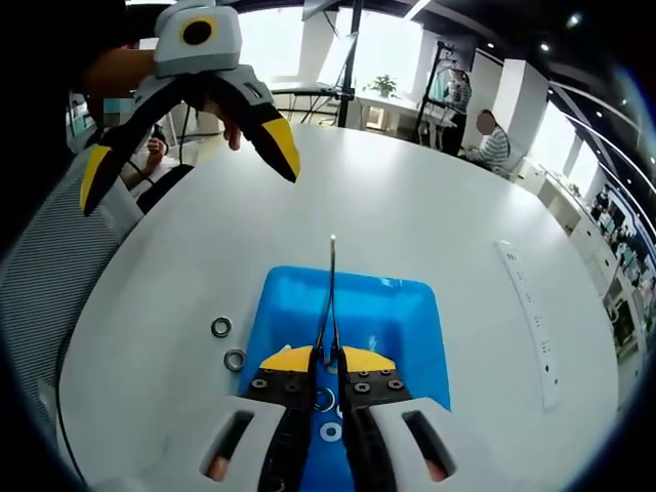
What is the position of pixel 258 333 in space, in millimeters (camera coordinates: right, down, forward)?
(-42, 50, 118)

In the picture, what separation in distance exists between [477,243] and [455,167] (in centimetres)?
36.5

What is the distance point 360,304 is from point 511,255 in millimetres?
316

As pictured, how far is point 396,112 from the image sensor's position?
166.7 cm

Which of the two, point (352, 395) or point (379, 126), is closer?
point (352, 395)

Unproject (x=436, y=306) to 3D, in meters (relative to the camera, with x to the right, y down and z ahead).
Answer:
(0.076, 0.040, 0.138)

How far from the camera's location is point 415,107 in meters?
1.79

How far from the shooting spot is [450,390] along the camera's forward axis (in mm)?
139

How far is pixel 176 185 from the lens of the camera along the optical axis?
0.30 meters

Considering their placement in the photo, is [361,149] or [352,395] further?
[361,149]

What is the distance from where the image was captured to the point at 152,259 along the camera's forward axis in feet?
0.63

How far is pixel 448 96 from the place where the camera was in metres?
1.30

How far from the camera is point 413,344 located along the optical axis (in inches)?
5.83

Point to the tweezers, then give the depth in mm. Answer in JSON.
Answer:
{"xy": [330, 297], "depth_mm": 162}

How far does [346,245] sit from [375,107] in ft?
6.54

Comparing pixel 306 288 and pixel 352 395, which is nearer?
pixel 352 395

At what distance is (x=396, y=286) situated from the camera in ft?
0.50

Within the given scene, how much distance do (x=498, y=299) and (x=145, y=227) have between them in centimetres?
49.4
